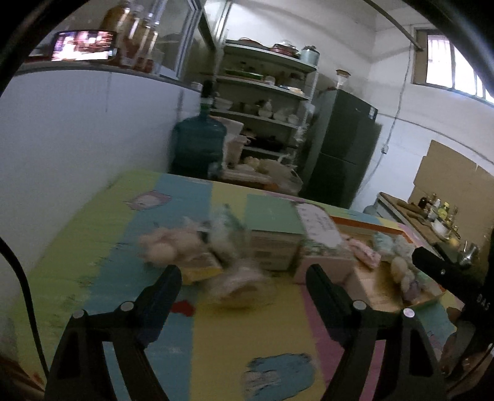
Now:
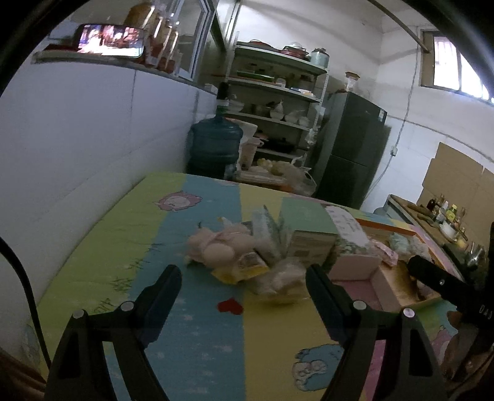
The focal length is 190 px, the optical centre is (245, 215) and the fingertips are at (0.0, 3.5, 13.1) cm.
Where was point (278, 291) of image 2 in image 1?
[230, 295]
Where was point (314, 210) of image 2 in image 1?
[281, 208]
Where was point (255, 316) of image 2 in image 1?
[206, 319]
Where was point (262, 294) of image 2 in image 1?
[213, 297]
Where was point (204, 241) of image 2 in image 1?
[150, 240]
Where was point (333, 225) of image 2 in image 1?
[300, 224]
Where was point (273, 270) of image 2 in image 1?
[227, 272]
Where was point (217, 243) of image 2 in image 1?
[161, 243]
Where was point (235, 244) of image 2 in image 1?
[179, 244]
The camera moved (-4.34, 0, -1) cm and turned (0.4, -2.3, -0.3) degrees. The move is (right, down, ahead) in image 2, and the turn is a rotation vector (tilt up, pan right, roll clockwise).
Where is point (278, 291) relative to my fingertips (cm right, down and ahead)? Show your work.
In image 1: (230, 295)
Lens distortion: too large to triangulate
Depth by eye: about 18.4 cm
Right of the camera: about 3.5 cm
Down from the camera: about 8.0 cm
Offset = (right, down, depth) - fingertips = (3.5, 8.0, 18.4) - (0.0, 3.5, 13.1) = (3.5, 4.5, 5.3) cm
Is that point where the fingertips would close? no
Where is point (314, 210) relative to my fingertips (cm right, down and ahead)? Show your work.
In image 1: (281, 208)
Lens distortion: too large to triangulate
Depth by eye: about 26.8 cm
Right of the camera: about 10.2 cm
Down from the camera: about -0.7 cm
Offset = (right, down, depth) - fingertips = (10.2, -0.7, 26.8) - (0.0, 3.5, 13.1) = (10.2, -4.2, 13.7) cm
Is that point where the fingertips would close? no
